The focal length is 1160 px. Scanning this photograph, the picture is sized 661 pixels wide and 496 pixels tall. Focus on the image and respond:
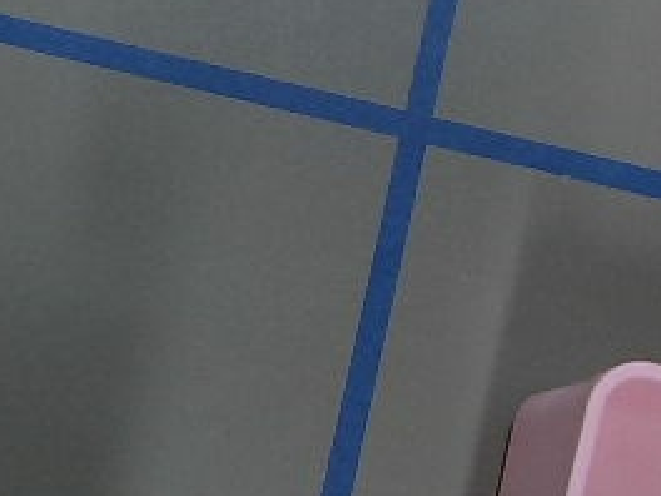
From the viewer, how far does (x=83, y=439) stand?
0.387 meters

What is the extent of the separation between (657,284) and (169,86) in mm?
185

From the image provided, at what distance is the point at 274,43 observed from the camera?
40.5 cm

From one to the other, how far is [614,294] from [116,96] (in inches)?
7.38

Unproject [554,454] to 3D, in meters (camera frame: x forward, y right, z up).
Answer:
(0.329, 0.062, -0.057)

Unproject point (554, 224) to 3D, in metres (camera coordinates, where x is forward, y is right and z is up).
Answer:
(0.411, 0.079, 0.009)

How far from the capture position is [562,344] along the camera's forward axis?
1.335ft

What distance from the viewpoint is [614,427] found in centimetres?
40.3

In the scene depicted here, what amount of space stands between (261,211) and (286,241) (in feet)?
0.044

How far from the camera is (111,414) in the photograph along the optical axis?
1.276 ft

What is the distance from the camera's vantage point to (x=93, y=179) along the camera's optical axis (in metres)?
0.395

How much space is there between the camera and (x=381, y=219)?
0.404 metres

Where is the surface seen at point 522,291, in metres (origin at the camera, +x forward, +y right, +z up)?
(0.407, 0.067, -0.015)

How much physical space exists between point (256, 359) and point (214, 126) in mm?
82

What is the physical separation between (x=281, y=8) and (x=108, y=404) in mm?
150

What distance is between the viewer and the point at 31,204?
392 mm

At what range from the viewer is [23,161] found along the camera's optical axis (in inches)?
15.46

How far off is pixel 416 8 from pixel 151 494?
192 mm
